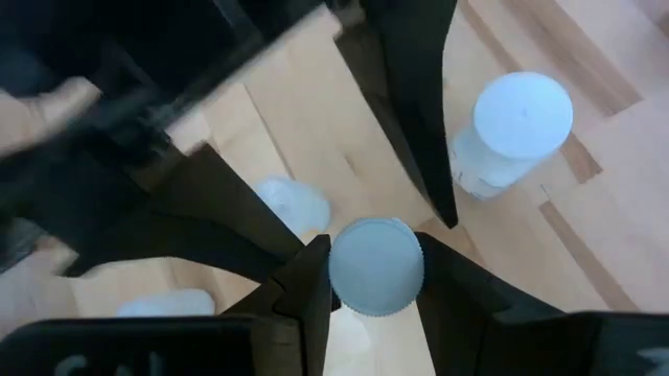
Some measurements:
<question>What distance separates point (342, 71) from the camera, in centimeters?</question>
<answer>approximately 25.9 centimeters</answer>
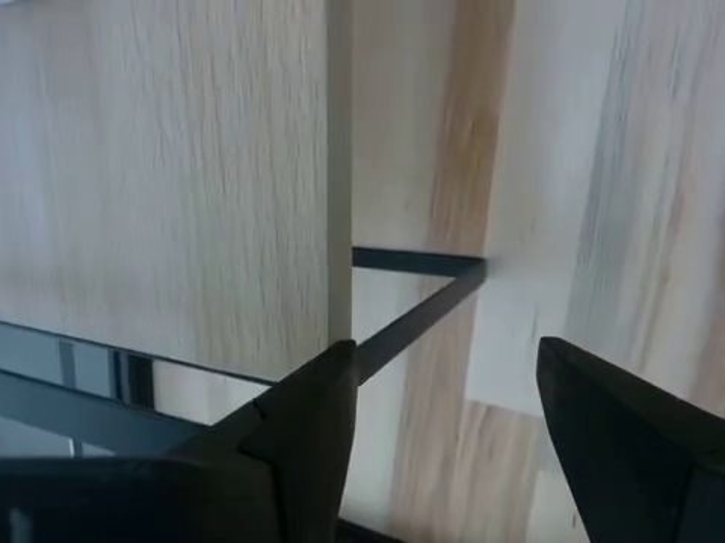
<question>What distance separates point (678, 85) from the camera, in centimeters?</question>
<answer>approximately 18.7 centimeters</answer>
